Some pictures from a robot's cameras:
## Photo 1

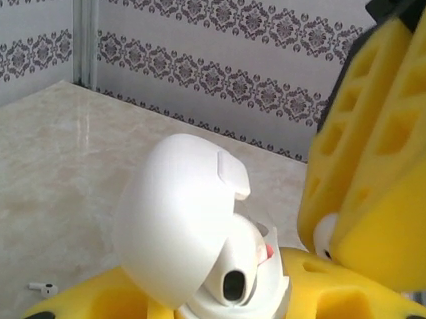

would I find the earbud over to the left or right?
Left.
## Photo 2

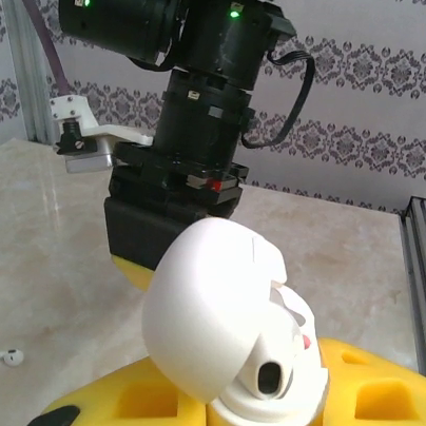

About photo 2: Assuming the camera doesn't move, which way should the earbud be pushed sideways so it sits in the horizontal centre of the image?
Right.
